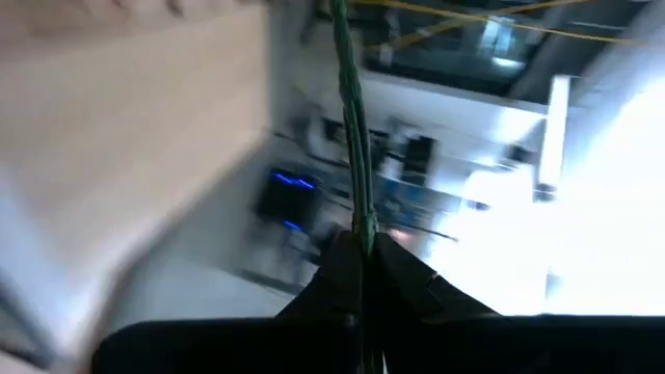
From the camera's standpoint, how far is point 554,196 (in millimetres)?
3413

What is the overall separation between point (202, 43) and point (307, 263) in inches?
119.20

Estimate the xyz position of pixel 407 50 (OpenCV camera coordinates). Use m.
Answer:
(0.838, -1.679, 4.091)

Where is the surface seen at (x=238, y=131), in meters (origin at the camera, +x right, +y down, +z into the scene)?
(-0.138, -0.078, 0.462)

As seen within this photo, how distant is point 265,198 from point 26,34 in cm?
274.8

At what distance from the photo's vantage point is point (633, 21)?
315.1cm

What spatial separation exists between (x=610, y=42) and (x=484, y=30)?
3.910 feet

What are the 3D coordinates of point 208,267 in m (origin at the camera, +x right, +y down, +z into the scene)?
(-0.972, 0.591, 2.494)

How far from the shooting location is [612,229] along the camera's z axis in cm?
275.7

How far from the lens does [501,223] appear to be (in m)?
3.62

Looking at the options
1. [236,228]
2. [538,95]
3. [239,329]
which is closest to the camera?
[239,329]

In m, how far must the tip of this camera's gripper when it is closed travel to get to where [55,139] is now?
0.24

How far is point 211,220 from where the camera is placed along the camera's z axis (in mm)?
2384

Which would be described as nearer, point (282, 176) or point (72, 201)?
point (72, 201)

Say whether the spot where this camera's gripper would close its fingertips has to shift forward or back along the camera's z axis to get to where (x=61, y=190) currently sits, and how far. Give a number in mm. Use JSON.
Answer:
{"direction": "forward", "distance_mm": 130}

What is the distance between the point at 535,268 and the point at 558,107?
165.4cm

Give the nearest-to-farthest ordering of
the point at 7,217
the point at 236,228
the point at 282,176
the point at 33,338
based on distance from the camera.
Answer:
the point at 7,217
the point at 33,338
the point at 236,228
the point at 282,176

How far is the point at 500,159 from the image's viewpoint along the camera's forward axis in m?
3.97

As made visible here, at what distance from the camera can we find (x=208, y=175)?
418 millimetres

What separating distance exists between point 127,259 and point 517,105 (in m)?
4.52

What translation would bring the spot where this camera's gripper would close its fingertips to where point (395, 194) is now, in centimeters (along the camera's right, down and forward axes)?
(61.9, 5.7, 366.3)

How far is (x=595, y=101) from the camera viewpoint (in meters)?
3.34

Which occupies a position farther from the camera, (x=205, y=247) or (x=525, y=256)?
(x=525, y=256)

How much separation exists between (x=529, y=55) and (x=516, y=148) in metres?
1.03

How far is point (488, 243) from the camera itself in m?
3.60

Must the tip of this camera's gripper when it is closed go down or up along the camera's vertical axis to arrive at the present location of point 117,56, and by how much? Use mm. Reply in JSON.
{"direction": "up", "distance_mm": 120}

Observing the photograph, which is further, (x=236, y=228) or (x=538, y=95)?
(x=538, y=95)
